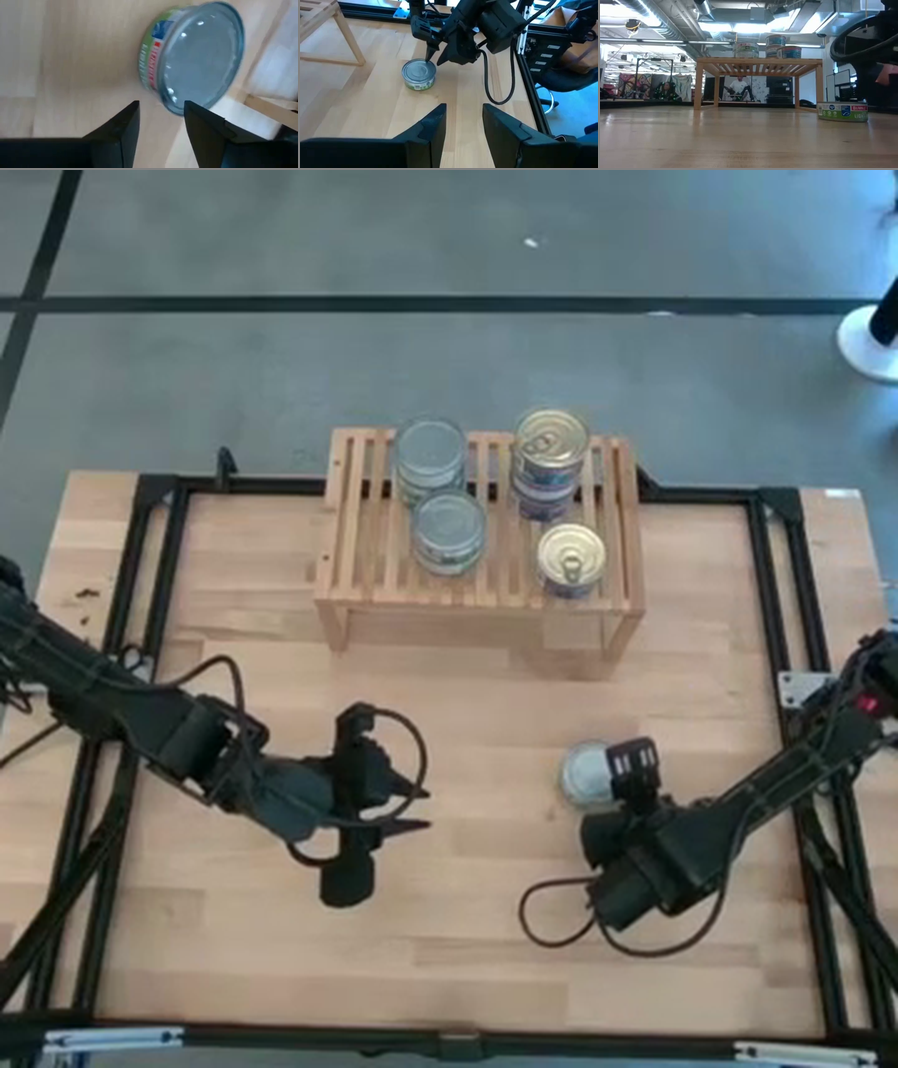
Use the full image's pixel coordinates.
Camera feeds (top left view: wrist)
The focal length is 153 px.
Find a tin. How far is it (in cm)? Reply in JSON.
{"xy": [193, 55], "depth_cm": 10.3}
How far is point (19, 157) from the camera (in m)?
0.037
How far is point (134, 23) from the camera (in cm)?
10.7
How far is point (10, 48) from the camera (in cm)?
7.9
